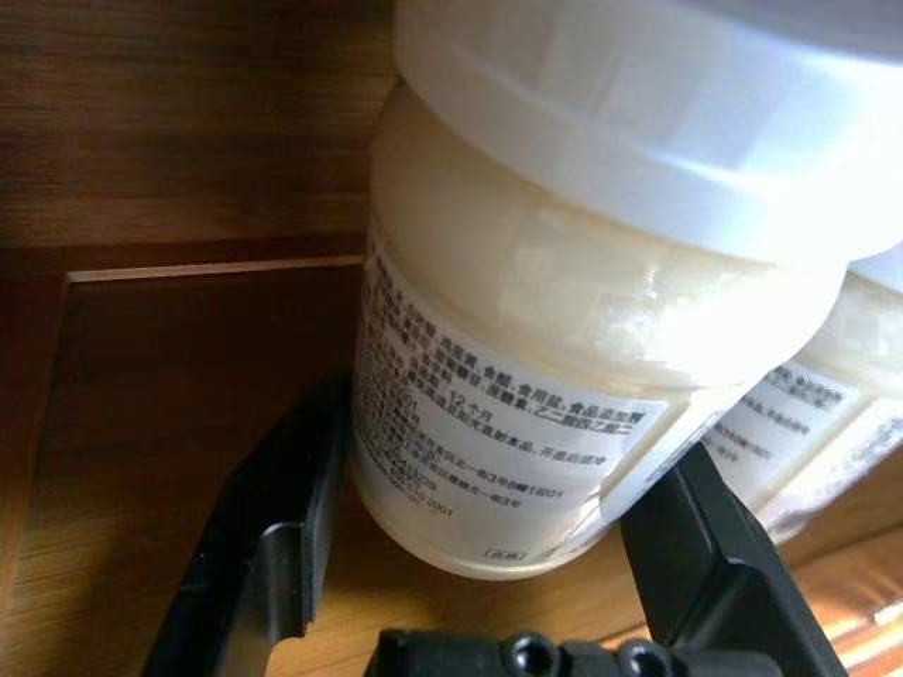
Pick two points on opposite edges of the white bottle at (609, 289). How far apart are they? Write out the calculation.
Physical size ≈ 5.2 cm
Edges: (366, 277), (832, 300)
Apparent size = sqrt((832 - 366)^2 + (300 - 277)^2) = 467 px
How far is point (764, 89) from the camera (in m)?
0.045
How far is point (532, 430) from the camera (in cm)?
6.1
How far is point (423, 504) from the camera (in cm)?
7.7
